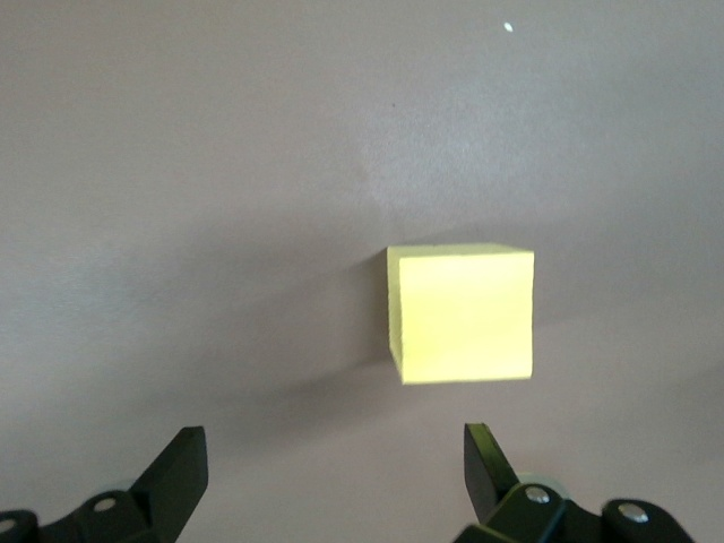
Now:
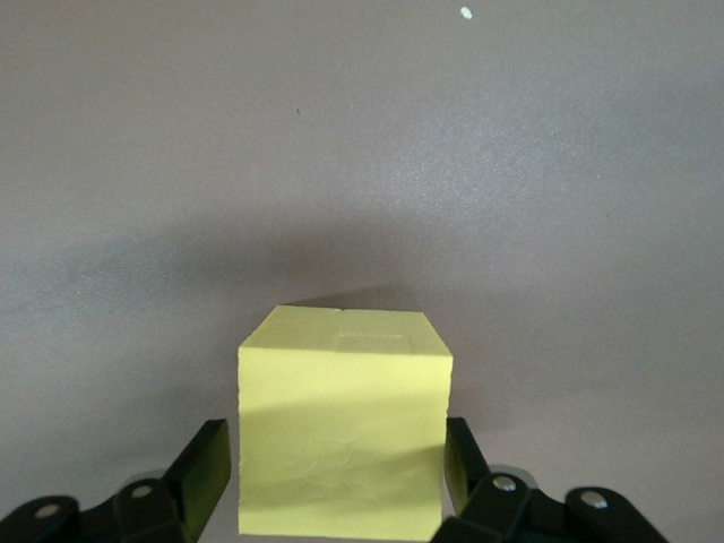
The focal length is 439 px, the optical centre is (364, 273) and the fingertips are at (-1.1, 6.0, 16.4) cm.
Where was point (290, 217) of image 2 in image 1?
[389, 185]
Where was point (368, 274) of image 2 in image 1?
[449, 220]
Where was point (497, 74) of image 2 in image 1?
[532, 68]
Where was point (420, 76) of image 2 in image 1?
[478, 74]
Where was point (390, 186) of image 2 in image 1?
[462, 154]
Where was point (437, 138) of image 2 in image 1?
[493, 118]
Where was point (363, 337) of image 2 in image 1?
[467, 253]
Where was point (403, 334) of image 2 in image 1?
[494, 247]
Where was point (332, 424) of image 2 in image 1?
[459, 305]
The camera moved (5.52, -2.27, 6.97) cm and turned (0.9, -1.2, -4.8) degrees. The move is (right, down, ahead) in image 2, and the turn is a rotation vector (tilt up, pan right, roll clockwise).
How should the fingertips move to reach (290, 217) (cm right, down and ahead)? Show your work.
Match in image 1: (389, 185)
Lens distortion: small
Without the rotation = (389, 185) rotated by (-0.9, 1.2, 4.8) degrees = (405, 195)
Disparity in x = 405 - 290 = 115 px
Pixels from centre = 405 - 364 = 41 px
Depth = (focal length * move right - pixels from centre * move ahead) / disparity = (439 * 5.52 - 41 * 6.97) / 115 = (2423.28 - 285.77) / 115 = 2137.51 / 115 = 18.6 cm
Right of the camera = (x - centre x) * depth / focal length = (290 - 364) * 18.6 / 439 = -3.1 cm
Down from the camera = (y - centre y) * depth / focal length = (217 - 273) * 18.6 / 439 = -2.4 cm
From the fingertips = (right, down, depth) - fingertips = (-3.1, -2.4, 18.6) - (-1.1, 6.0, 16.4) = (-2.0, -8.4, 2.2) cm
If I closed now, would that point be between the fingertips? no
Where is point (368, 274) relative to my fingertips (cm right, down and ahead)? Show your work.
Match in image 1: (449, 220)
Lens distortion: small
Without the rotation = (449, 220) rotated by (-0.9, 1.2, 4.8) degrees = (462, 234)
Disparity in x = 462 - 368 = 94 px
Pixels from centre = 462 - 364 = 98 px
Depth = (focal length * move right - pixels from centre * move ahead) / disparity = (439 * 5.52 - 98 * 6.97) / 94 = (2423.28 - 683.06) / 94 = 1740.22 / 94 = 18.5 cm
Right of the camera = (x - centre x) * depth / focal length = (368 - 364) * 18.5 / 439 = 0.2 cm
Down from the camera = (y - centre y) * depth / focal length = (274 - 273) * 18.5 / 439 = 0.0 cm
From the fingertips = (right, down, depth) - fingertips = (0.2, 0.0, 18.5) - (-1.1, 6.0, 16.4) = (1.3, -6.0, 2.1) cm
If I closed now, would that point be between the fingertips? no
